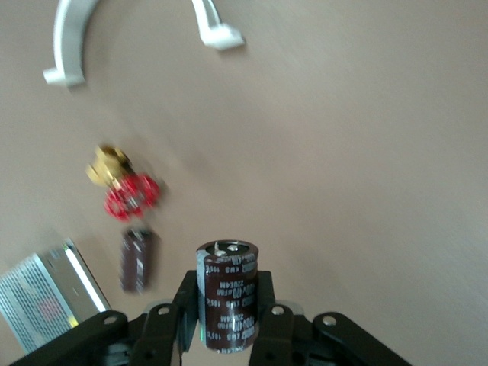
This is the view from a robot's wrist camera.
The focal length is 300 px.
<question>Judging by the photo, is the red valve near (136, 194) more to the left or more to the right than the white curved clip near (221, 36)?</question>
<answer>left</answer>
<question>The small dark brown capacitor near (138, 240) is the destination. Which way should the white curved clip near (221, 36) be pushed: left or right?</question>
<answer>left</answer>
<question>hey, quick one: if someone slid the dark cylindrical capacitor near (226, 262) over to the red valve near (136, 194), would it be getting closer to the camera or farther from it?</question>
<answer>farther</answer>
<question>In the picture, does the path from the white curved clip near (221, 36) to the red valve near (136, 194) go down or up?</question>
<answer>down</answer>
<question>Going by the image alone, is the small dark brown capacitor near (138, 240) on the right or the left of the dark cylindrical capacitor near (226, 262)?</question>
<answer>left</answer>
